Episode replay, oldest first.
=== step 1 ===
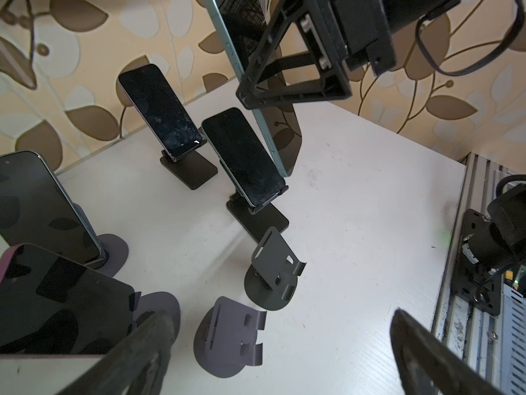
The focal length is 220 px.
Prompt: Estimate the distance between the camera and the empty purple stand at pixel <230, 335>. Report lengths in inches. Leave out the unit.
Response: 10.1

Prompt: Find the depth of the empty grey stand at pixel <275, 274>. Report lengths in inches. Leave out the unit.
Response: 11.7

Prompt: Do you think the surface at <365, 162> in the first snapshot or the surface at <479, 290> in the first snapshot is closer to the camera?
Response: surface at <479, 290> in the first snapshot

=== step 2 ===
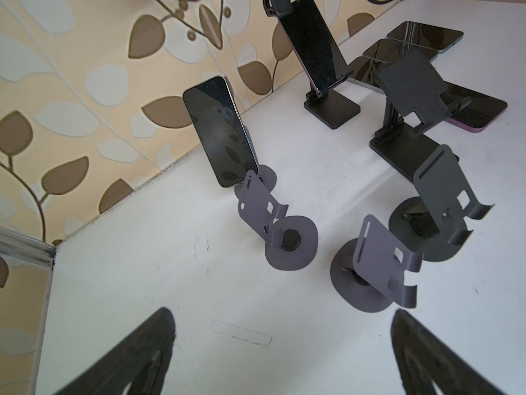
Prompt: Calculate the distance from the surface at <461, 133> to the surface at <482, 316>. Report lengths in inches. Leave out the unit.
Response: 9.8

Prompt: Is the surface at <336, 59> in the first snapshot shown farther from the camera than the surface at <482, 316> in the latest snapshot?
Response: No

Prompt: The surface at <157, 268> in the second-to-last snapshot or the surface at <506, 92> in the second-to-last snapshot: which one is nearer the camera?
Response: surface at <157, 268> in the second-to-last snapshot

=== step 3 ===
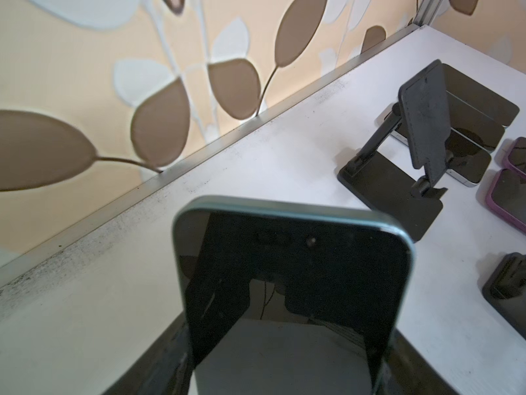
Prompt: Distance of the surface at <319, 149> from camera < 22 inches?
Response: Yes

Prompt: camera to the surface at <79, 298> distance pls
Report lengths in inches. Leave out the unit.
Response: 8.4

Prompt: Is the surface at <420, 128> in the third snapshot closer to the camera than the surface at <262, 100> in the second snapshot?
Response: Yes

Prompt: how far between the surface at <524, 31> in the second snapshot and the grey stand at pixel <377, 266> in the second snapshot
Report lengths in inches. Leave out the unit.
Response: 21.5

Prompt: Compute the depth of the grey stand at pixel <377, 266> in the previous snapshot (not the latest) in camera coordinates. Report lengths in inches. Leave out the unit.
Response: 8.0

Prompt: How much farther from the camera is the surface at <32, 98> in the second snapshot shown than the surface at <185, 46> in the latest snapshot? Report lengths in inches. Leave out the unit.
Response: 8.0

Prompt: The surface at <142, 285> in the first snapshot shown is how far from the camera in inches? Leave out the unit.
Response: 14.2

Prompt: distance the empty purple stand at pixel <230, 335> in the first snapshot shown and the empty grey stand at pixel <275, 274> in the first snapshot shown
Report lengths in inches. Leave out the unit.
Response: 3.3

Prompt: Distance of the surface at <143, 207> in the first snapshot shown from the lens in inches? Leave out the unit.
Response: 17.4

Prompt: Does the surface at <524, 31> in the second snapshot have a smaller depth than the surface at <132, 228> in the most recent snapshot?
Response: No

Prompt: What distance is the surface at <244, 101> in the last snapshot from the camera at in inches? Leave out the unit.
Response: 12.5

